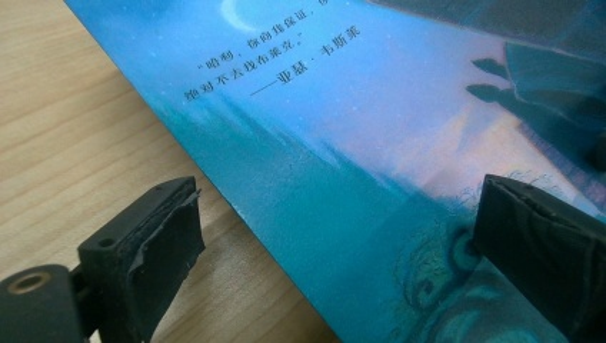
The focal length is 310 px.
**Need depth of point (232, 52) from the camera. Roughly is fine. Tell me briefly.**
I'd estimate 10 centimetres.

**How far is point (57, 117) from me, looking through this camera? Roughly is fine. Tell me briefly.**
Around 12 centimetres.

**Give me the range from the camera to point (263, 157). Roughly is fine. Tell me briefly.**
Around 9 centimetres.

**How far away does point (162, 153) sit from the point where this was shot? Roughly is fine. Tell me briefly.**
The depth is 13 centimetres.

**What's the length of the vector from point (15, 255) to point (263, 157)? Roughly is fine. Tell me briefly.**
They're about 9 centimetres apart.

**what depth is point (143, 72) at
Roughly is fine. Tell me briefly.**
Roughly 9 centimetres from the viewpoint.

